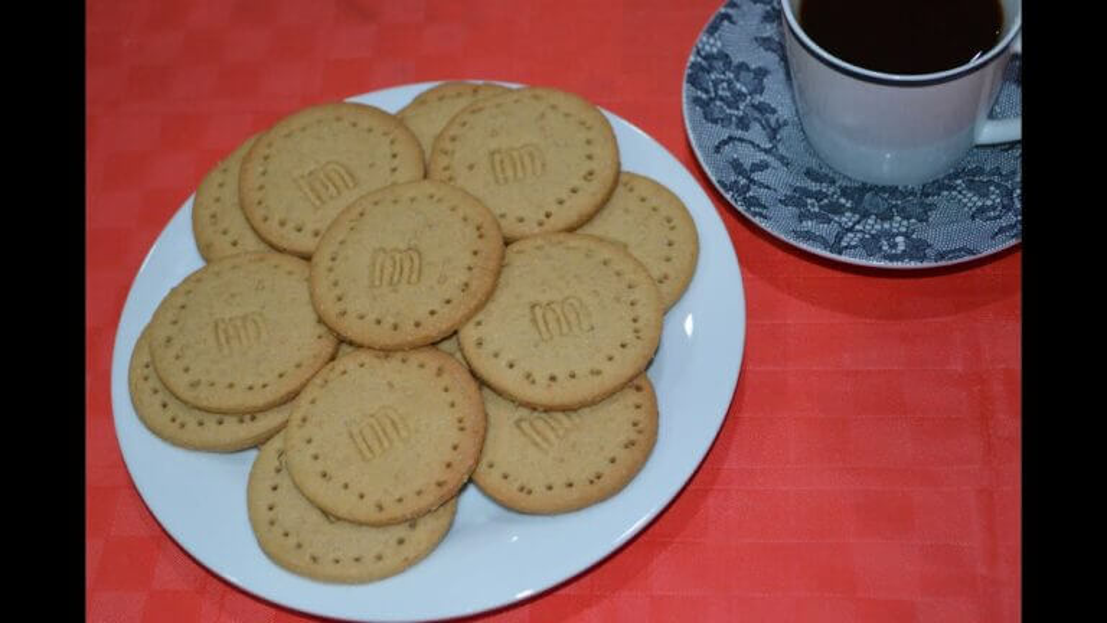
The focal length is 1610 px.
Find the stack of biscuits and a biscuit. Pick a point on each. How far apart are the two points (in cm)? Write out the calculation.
Stack of biscuits: at (420, 320), depth ≈ 54.5 cm
Biscuit: at (564, 322), depth ≈ 55.0 cm
Difference in the image plane ≈ 4.9 cm
Depth difference = 55.0 − 54.5 = 0.5 cm
Total distance = √(difference in the image plane² + depth difference²) = √(4.9² + 0.5²) = 4.9 cm
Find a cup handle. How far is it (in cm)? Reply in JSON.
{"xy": [1006, 124], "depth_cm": 57.5}
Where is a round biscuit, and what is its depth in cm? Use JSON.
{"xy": [330, 534], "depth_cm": 53.5}
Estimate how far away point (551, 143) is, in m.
0.582
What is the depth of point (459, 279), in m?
0.549
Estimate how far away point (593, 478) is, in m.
0.531
